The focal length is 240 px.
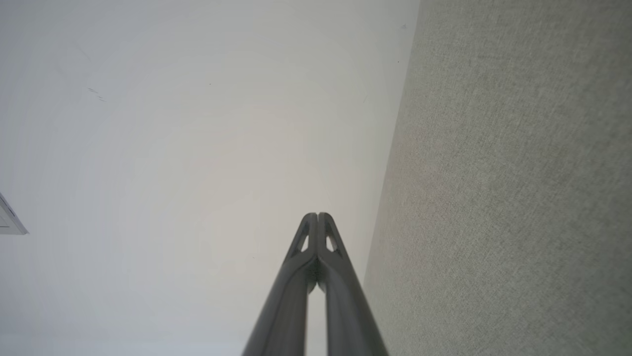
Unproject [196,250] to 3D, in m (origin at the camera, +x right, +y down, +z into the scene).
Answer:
(-0.328, 0.197, 0.666)

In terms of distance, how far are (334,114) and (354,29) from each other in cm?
17.4

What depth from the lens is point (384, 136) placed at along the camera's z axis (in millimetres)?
602

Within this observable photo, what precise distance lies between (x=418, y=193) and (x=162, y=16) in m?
0.548

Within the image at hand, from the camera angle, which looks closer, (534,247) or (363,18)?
(534,247)

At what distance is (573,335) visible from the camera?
112 mm

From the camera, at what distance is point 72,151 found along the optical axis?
528 millimetres

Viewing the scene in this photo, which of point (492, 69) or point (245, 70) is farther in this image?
point (245, 70)

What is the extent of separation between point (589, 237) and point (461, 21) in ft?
0.613

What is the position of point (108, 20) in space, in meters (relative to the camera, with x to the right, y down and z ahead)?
(-0.388, -0.294, 0.435)

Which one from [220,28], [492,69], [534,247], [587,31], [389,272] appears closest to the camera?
[587,31]

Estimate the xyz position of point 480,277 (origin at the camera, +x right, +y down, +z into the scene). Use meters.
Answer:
(0.117, 0.071, 0.173)

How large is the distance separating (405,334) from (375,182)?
15.93 inches

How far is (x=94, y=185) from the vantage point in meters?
0.572

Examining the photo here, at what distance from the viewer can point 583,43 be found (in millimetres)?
107

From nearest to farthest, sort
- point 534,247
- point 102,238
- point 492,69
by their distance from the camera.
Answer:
1. point 534,247
2. point 492,69
3. point 102,238

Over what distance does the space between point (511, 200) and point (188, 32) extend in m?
0.569

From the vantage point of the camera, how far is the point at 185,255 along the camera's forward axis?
67.1cm

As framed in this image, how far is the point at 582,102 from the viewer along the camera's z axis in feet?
0.357

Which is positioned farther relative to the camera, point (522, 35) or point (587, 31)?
point (522, 35)

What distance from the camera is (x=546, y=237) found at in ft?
0.415

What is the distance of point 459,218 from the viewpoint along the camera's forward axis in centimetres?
19.8

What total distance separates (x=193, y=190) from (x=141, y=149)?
5.67 inches
